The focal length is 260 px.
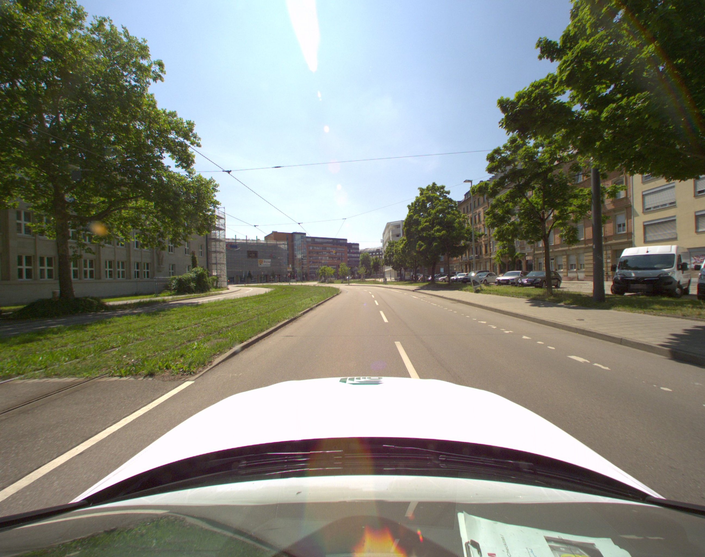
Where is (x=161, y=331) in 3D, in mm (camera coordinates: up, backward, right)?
(-1597, -7762, -5749)

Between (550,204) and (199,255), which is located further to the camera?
(199,255)

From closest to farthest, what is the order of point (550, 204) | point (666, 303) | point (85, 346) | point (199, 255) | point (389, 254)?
point (85, 346) → point (666, 303) → point (550, 204) → point (199, 255) → point (389, 254)

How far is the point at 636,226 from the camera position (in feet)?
81.2

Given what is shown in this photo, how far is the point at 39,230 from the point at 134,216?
543 centimetres

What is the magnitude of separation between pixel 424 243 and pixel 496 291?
12195 mm

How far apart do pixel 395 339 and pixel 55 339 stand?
30.4ft

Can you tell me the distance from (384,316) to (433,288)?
839 inches

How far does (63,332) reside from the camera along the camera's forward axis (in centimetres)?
822

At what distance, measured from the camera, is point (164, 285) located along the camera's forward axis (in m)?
34.6

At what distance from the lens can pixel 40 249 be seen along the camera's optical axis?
2167cm

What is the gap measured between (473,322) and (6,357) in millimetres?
12043

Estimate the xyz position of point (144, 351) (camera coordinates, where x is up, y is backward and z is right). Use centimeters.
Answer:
(-158, -569, -460)

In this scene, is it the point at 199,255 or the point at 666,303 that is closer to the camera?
the point at 666,303

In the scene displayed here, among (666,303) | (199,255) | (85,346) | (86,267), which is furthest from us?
(199,255)

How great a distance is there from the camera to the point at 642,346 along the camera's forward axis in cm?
547

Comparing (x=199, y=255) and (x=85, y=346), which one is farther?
(x=199, y=255)

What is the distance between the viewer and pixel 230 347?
557 centimetres

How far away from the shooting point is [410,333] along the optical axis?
7.37 metres

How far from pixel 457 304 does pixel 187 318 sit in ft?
44.4

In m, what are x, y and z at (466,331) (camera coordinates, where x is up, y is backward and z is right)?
(-1.55, -7.55, 3.11)

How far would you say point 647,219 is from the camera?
938 inches

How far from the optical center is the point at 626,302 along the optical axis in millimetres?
10434
